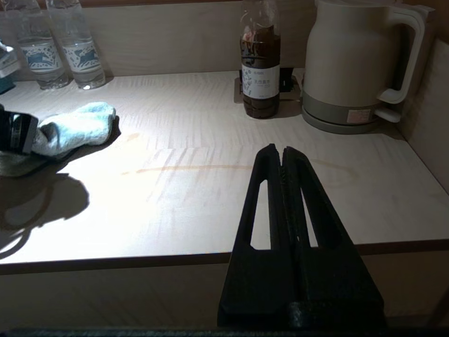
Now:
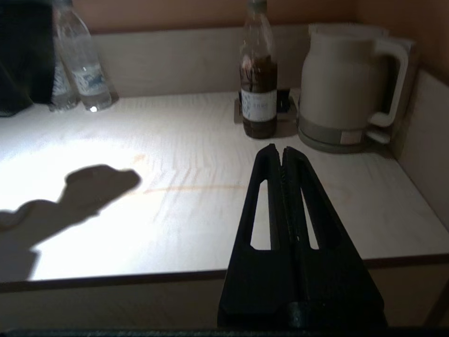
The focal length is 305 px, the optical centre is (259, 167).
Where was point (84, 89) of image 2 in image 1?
[76, 65]
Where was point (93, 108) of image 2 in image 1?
[86, 86]
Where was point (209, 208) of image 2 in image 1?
[206, 188]
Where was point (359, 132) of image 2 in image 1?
[367, 111]
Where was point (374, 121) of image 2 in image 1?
[384, 98]
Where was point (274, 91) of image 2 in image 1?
[277, 67]
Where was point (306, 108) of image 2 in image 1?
[311, 85]
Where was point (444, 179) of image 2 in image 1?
out of view
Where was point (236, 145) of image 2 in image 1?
[236, 124]
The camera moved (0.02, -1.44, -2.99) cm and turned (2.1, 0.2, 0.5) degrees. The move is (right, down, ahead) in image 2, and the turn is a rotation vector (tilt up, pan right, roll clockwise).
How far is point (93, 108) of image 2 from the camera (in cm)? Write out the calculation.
In image 1: (86, 86)
Lens distortion: small
Corrected for the turn = (86, 86) rotated by (-2.1, -0.2, -0.5) degrees = (85, 99)
Parallax in y = 99 − 108 = -9 px, too small to triangulate
Estimated depth ≈ 71.3 cm
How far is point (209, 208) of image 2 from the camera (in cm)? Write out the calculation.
In image 1: (206, 188)
Lens distortion: small
Corrected for the turn = (206, 188) rotated by (-2.1, -0.2, -0.5) degrees = (205, 200)
Parallax in y = 200 − 208 = -8 px, too small to triangulate
Estimated depth ≈ 43.7 cm
